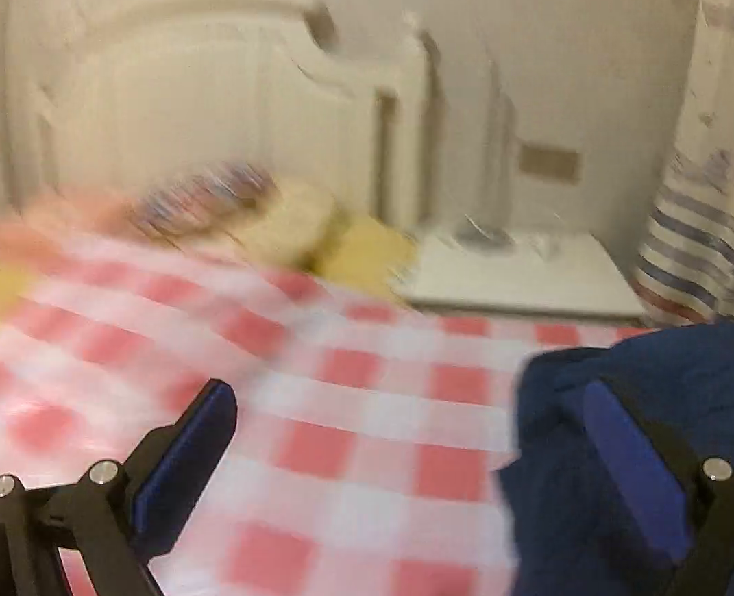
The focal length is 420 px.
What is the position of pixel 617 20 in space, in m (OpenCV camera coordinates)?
(0.649, -0.728, 0.797)

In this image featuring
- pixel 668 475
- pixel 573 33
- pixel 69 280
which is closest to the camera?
pixel 668 475

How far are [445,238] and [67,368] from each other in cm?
93.1

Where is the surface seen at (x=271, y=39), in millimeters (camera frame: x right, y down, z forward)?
(-271, -678, 959)

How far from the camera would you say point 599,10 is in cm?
79.5

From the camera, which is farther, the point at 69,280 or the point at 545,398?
the point at 69,280

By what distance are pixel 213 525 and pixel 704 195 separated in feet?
3.401

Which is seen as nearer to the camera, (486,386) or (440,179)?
(486,386)

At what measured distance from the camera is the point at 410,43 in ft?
2.980

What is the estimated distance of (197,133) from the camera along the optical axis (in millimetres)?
1134

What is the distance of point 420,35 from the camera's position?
0.904 meters

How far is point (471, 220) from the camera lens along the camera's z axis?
1.160 meters

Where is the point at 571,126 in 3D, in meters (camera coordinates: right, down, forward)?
(0.546, -0.460, 0.981)

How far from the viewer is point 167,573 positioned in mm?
239

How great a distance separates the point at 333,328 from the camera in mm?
504

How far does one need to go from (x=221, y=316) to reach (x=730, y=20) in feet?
3.705

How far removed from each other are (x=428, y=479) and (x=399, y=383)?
4.71 inches

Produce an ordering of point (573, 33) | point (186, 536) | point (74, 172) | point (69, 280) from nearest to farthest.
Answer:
point (186, 536), point (69, 280), point (573, 33), point (74, 172)

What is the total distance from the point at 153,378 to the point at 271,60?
3.129 feet

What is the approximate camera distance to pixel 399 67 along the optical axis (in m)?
0.943

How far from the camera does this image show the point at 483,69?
953 mm

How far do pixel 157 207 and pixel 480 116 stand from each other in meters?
0.851

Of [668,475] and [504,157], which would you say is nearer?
[668,475]
